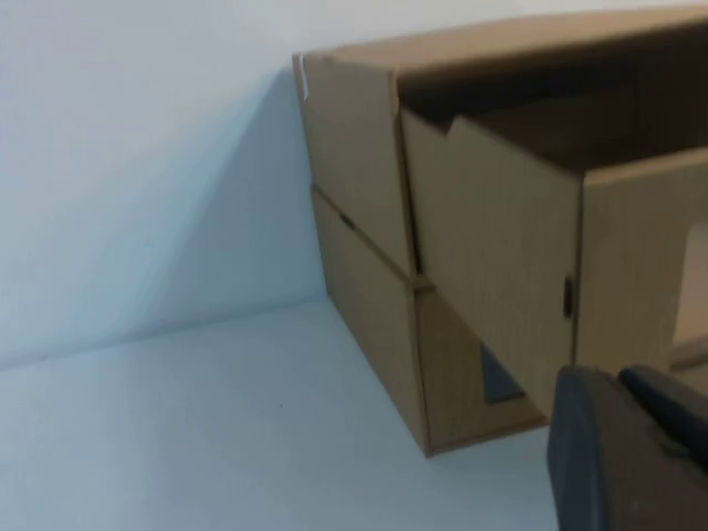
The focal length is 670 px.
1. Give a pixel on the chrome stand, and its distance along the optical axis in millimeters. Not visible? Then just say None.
None
